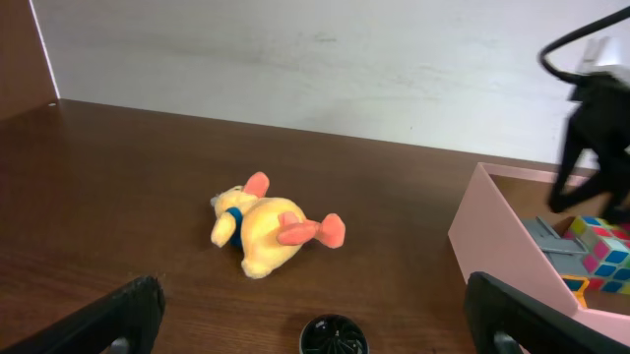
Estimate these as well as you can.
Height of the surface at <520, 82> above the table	141 mm
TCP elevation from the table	169 mm
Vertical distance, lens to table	247 mm
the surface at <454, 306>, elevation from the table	0 mm
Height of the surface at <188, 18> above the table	177 mm
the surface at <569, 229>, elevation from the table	41 mm
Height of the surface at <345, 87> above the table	94 mm
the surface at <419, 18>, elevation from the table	218 mm
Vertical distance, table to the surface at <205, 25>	168 mm
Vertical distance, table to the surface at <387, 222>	0 mm
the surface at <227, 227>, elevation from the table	38 mm
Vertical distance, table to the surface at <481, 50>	183 mm
